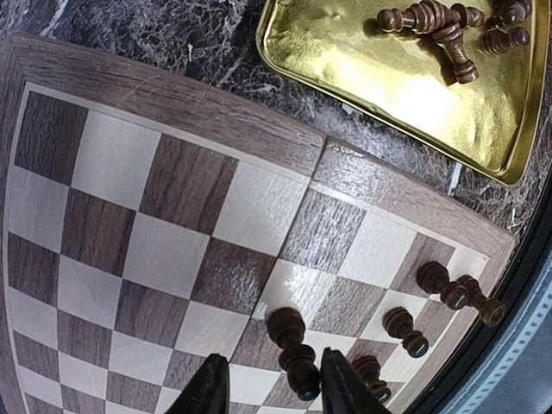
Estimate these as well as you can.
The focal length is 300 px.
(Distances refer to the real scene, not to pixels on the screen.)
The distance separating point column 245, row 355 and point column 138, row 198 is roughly 8.7cm.
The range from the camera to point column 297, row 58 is 12.1cm.
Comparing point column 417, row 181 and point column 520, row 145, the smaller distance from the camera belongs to point column 417, row 181.
